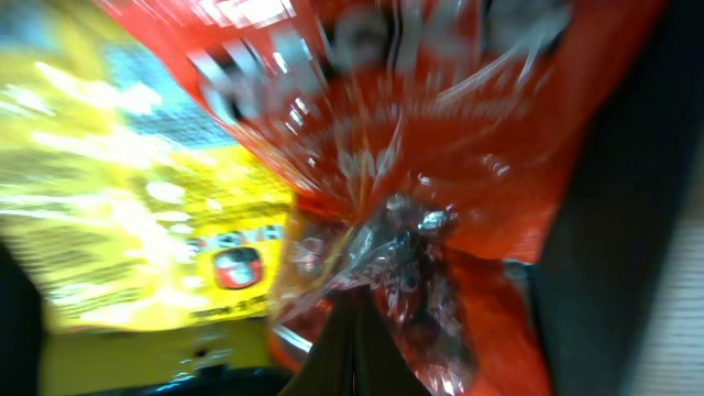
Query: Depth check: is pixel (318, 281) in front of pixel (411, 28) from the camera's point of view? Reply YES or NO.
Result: NO
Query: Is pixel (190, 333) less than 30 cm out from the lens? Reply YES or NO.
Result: YES
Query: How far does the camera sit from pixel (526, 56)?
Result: approx. 9.1 cm
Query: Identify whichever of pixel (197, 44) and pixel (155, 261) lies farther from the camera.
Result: pixel (155, 261)
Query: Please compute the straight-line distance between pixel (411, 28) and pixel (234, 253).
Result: approx. 9.7 cm
